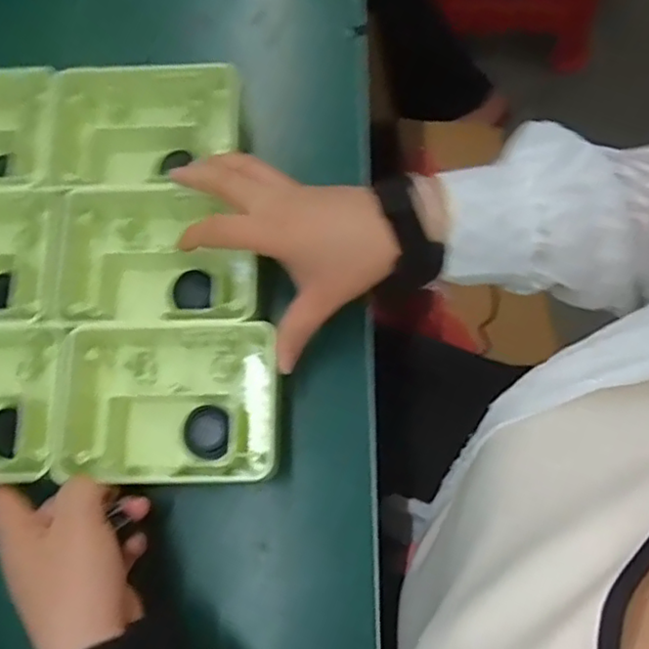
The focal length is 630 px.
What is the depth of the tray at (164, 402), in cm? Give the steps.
Edges: (56, 399), (276, 399)
True span ≈ 15.3 cm
Span in pixels = 276 - 56 = 220 px
Depth = focal length * true span / span in pixels = 630 * 15.3 / 220 = 43.8 cm
